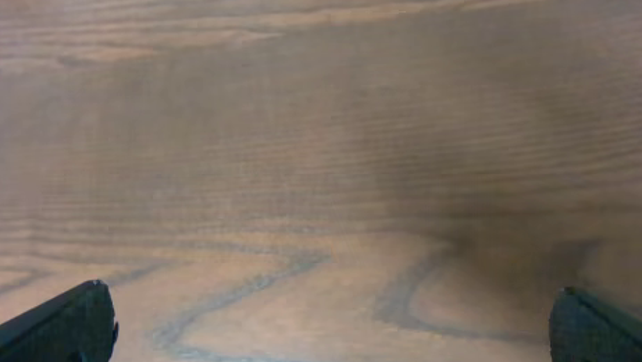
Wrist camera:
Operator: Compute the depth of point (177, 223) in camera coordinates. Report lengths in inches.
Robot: Roughly 12.1in from the viewpoint.
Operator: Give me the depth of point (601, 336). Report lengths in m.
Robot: About 0.078m.
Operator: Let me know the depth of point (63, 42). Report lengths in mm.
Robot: It's 400mm away.
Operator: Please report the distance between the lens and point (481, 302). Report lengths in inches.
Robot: That's 9.9in.
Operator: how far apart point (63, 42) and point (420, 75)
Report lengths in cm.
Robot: About 31.9cm apart.
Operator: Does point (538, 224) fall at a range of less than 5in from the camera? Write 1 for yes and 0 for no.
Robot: 0
